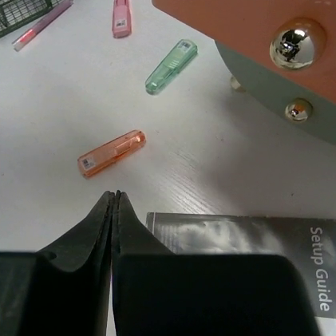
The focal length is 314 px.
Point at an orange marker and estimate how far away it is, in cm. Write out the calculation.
Position in the image: (110, 154)
Opposite edges: (79, 170), (145, 135)
Size in pixels = sqrt((145 - 79)**2 + (170 - 135)**2) = 75 px
Actual size ~ 8.6 cm
Distance from the camera = focal length * actual size / size in pixels = 314 * 8.6 / 75 = 36.0 cm
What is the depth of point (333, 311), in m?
0.26
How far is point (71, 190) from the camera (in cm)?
37.0
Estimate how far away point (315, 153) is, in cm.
32.2
